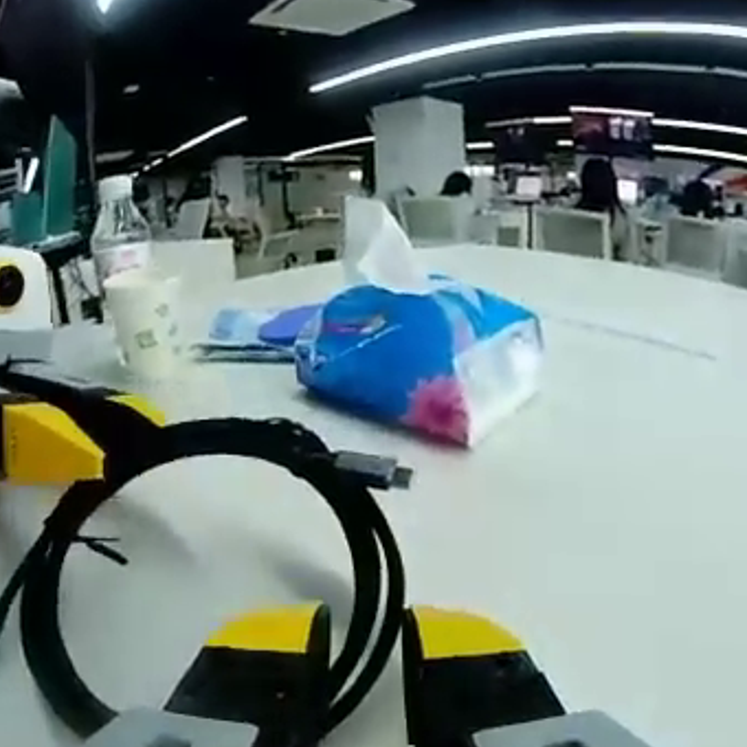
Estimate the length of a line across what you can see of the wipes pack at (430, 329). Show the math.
True span ≈ 14.5 cm
Edge pixels: (334, 294), (538, 369)
Span in pixels = √((538 − 334)² + (369 − 294)²) = 217 px
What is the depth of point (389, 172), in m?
4.705
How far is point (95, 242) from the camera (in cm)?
34.8
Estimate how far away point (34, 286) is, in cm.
21.0
